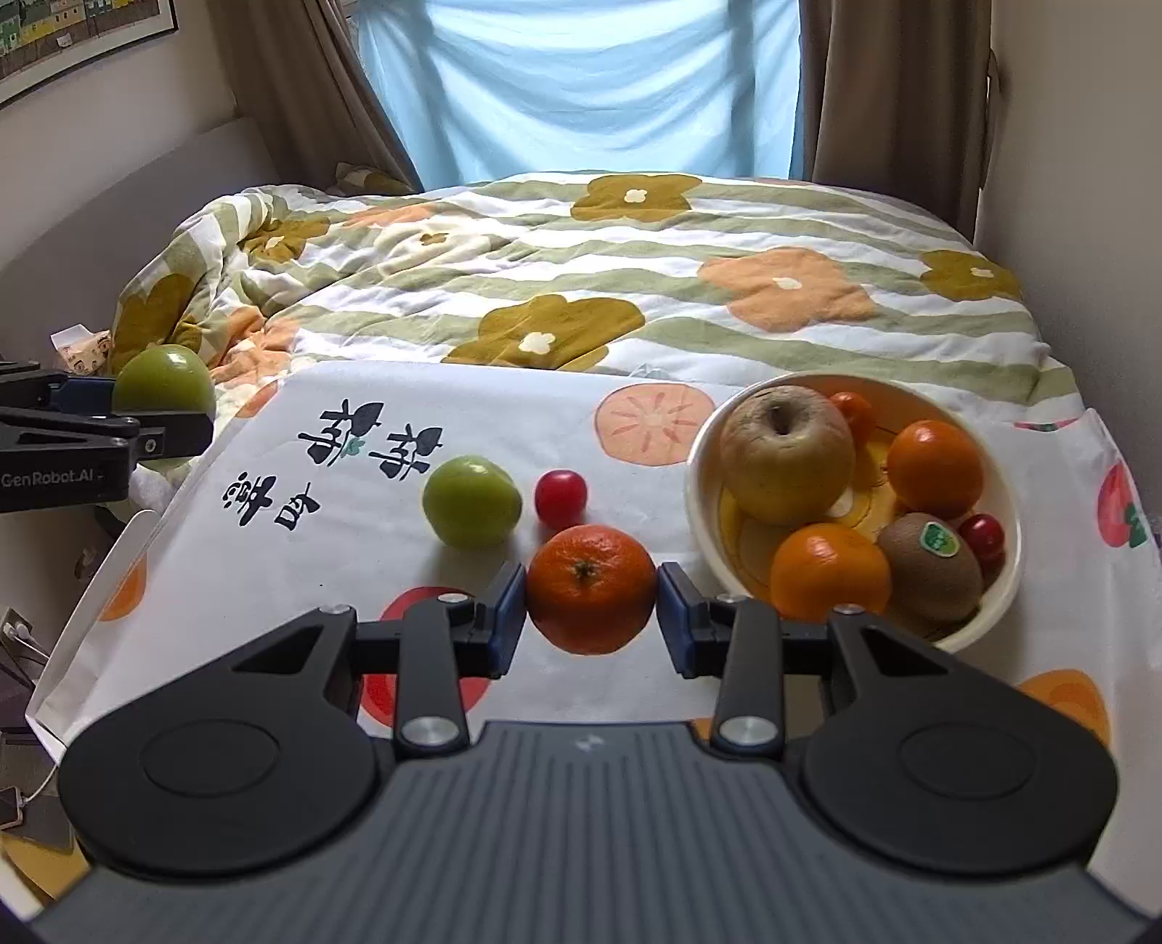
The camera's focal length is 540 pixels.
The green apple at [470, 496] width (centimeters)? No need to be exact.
5 centimeters

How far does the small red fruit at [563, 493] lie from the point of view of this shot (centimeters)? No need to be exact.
30 centimeters

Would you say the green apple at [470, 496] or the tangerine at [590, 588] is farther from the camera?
the green apple

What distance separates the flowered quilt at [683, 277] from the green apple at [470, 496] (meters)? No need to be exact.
0.70 meters

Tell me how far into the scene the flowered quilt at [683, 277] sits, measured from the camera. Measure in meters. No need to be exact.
0.87 meters

